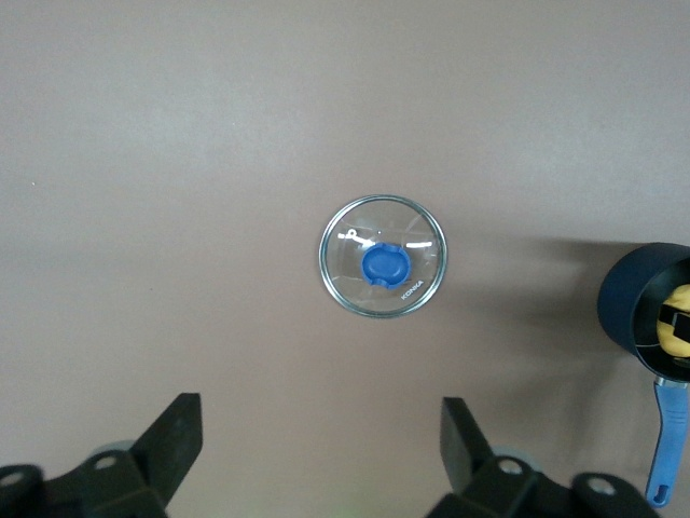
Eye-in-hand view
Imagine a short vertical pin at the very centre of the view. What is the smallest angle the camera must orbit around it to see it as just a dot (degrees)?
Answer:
12
